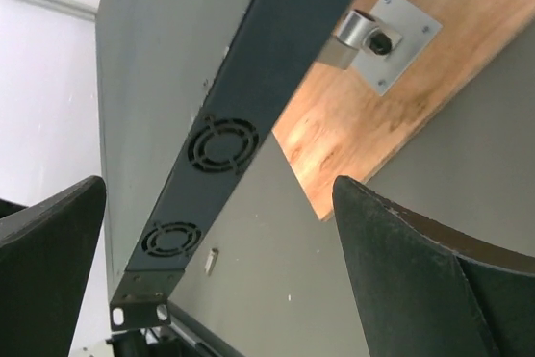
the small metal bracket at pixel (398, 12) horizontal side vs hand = right
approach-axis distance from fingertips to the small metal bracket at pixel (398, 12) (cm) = 32
